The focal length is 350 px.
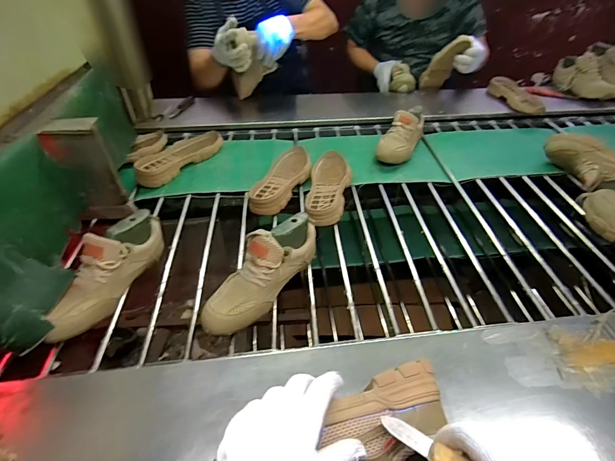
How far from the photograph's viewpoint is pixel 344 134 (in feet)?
3.767

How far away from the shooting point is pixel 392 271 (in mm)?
1090

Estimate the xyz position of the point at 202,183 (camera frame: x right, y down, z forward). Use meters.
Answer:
(-0.269, -0.123, 0.928)

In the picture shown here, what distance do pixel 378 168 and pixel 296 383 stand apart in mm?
711

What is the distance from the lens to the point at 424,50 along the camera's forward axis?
4.784 feet

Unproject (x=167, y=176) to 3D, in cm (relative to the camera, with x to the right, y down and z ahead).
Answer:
(-36.1, -14.1, 93.5)

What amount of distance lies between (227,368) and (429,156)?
83.1 centimetres

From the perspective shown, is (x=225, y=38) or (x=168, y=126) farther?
(x=168, y=126)

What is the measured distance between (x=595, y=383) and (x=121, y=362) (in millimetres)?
889

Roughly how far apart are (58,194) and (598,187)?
1253 mm

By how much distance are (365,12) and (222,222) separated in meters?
1.040

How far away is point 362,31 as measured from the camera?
1478 mm

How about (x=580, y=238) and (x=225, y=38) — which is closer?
(x=580, y=238)

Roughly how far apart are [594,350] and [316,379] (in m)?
0.455

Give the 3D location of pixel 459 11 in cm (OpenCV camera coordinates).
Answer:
(59.1, -85.0, 132.1)

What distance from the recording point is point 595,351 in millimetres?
511

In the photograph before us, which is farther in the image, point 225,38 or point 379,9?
point 379,9

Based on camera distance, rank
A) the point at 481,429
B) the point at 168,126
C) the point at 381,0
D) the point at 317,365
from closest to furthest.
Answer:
the point at 481,429, the point at 317,365, the point at 168,126, the point at 381,0

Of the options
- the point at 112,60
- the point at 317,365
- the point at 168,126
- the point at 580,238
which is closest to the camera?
the point at 317,365

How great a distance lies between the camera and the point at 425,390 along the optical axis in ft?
1.343

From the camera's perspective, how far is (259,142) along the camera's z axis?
3.599 ft

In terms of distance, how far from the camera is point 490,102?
4.176ft

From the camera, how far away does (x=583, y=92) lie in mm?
1259
